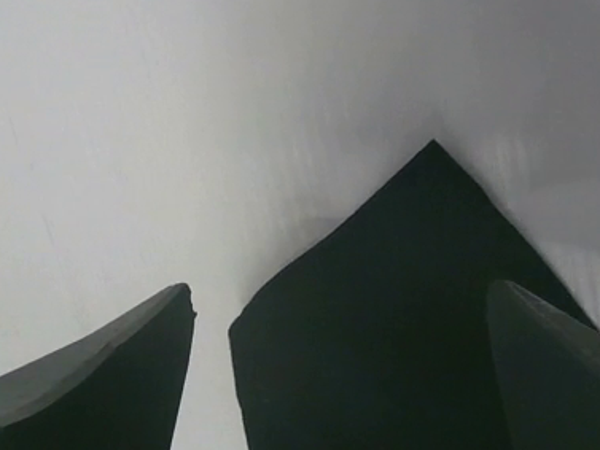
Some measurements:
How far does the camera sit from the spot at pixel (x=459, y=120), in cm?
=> 16.3 cm.
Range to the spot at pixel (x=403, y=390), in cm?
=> 19.4 cm.
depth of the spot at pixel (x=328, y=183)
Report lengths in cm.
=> 19.0 cm.
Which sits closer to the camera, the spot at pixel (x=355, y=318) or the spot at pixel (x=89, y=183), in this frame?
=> The spot at pixel (x=355, y=318).
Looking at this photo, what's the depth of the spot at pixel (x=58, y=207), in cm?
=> 26.0 cm.
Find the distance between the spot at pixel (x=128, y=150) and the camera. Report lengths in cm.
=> 22.9 cm.
